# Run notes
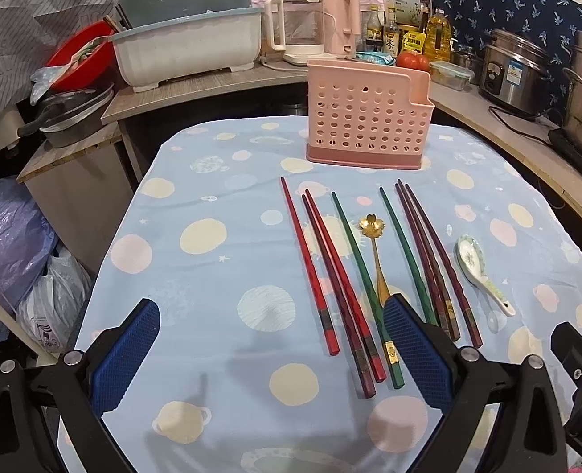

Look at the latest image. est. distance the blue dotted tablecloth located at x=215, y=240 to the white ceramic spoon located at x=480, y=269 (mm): 290
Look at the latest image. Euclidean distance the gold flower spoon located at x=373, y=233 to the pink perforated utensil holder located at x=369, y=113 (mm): 169
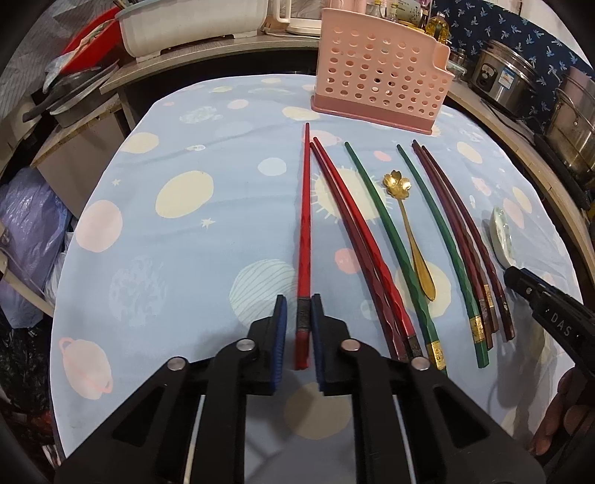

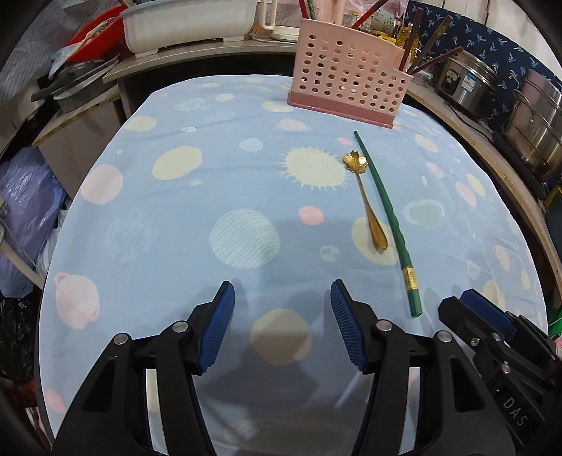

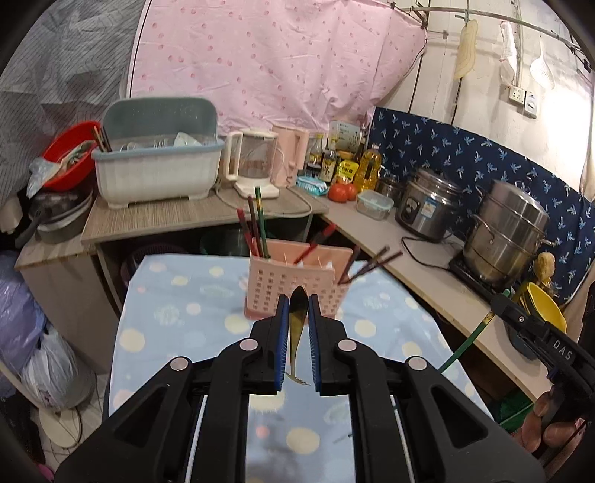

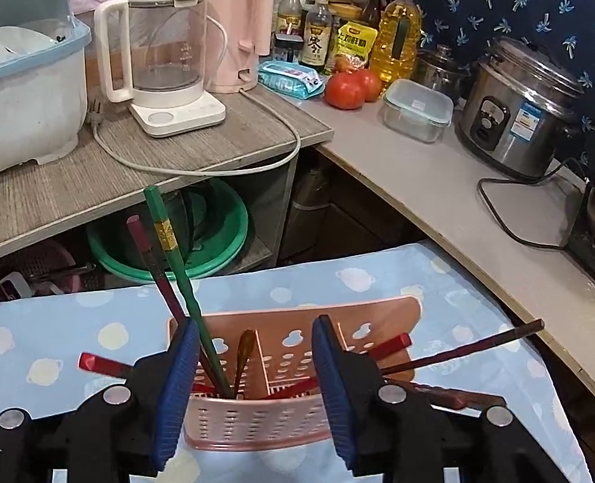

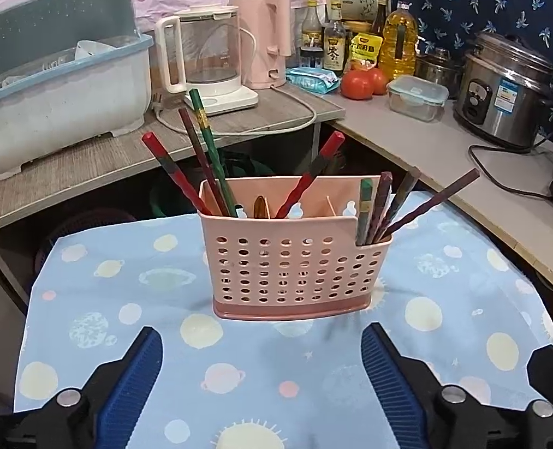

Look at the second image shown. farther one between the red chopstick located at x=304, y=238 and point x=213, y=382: red chopstick located at x=304, y=238
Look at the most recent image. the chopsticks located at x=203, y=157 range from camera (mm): 304
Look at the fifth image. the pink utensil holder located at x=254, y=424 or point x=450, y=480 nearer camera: pink utensil holder located at x=254, y=424
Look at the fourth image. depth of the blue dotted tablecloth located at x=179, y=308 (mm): 383
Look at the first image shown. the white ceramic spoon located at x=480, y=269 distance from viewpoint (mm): 245
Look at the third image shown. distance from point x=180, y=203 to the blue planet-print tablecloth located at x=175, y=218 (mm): 15
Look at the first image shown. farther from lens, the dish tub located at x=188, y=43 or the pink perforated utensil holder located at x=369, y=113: dish tub
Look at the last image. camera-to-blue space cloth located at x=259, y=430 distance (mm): 266
